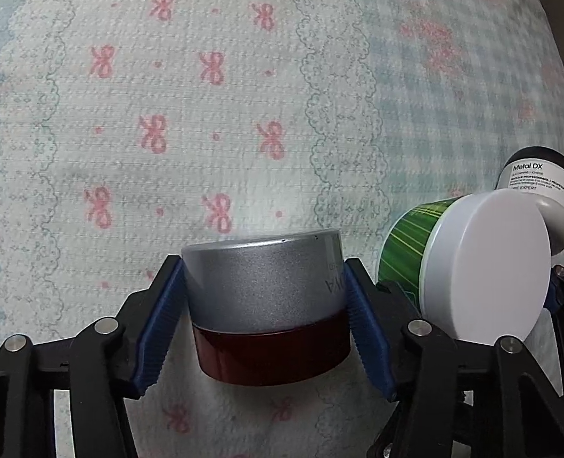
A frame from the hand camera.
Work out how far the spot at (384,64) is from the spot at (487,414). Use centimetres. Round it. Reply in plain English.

The distance of the spot at (384,64) from the spot at (487,414) is about 15 cm.

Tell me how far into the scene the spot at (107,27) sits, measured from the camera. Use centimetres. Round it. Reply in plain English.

The camera's distance to the spot at (107,27) comes out to 10 cm.

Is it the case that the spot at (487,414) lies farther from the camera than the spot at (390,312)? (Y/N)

N.

